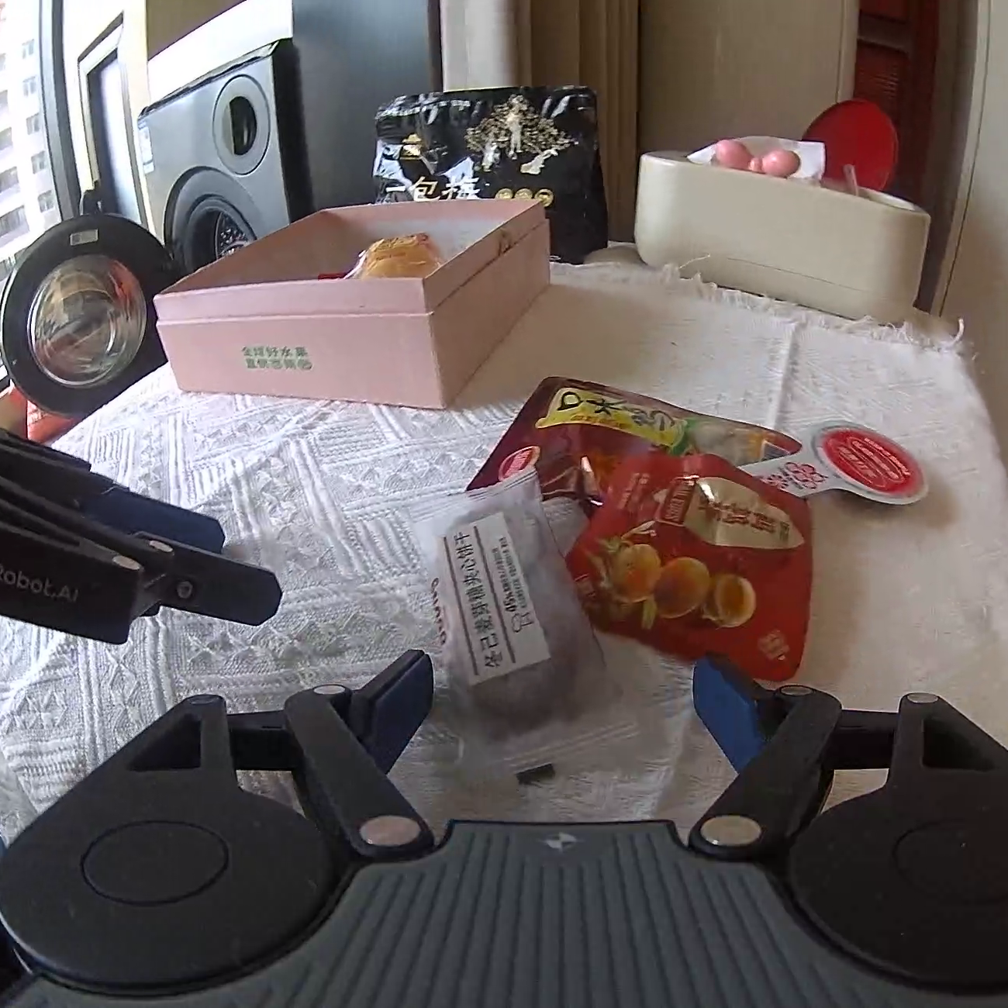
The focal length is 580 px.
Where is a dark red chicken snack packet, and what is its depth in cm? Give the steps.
Position in the image: (693, 561)
Edges: (590, 520), (810, 593)
Apparent size = √((810 − 590)² + (593 − 520)²) = 232 px
True size ≈ 7.6 cm
Depth = focal length × true size / apparent size = 580 × 7.6 / 232 = 19.0 cm
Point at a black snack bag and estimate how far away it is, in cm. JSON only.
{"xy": [491, 141], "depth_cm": 43.9}
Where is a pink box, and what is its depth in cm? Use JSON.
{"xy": [253, 320], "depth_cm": 26.4}
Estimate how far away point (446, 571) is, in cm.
18.1
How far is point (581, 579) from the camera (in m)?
0.177
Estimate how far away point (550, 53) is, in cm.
49.5
